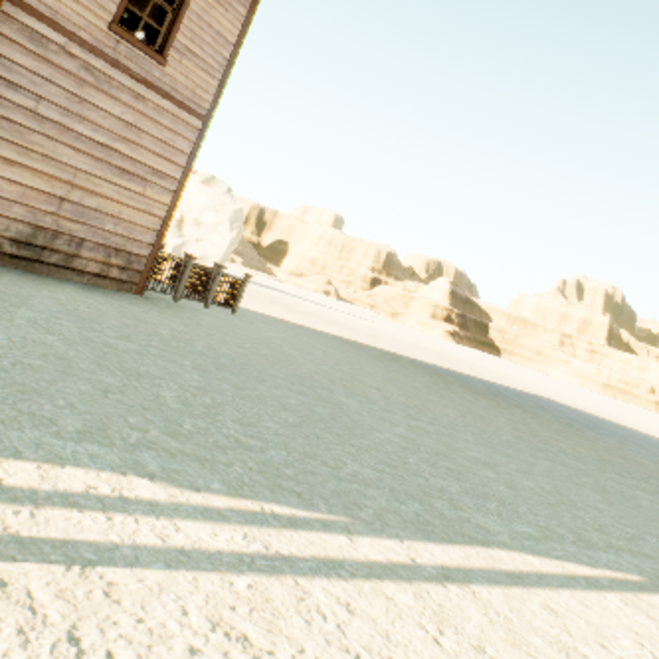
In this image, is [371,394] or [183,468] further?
[371,394]

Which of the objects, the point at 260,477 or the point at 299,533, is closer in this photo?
the point at 299,533

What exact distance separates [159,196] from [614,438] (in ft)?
41.6

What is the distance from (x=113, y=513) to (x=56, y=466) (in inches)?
20.7

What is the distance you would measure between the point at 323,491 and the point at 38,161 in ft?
27.5

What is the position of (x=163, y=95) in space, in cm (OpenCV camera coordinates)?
(-298, -435, 1173)

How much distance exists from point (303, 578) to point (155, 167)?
34.7 feet

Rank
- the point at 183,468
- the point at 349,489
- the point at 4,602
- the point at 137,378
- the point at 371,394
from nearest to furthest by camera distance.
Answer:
the point at 4,602 → the point at 183,468 → the point at 349,489 → the point at 137,378 → the point at 371,394

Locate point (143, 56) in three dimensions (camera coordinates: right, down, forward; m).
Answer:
(-3.19, -4.83, 11.12)

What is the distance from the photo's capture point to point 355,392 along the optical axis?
9285mm

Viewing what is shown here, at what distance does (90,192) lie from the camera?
447 inches

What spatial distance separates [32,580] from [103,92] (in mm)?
10017

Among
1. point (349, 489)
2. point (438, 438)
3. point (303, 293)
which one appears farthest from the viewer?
point (303, 293)

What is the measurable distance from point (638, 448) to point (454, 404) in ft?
22.8

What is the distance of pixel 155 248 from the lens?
509 inches

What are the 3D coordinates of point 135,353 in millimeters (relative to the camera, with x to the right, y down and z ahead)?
(-1908, 170, 7016)

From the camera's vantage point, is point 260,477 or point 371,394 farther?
point 371,394

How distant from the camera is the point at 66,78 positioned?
1020 centimetres

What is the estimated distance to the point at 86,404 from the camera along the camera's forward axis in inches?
183

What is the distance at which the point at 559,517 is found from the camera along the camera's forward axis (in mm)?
5644

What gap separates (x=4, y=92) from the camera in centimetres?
959

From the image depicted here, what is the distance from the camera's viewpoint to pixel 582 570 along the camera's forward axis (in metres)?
4.34

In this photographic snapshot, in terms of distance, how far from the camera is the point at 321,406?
7.36m
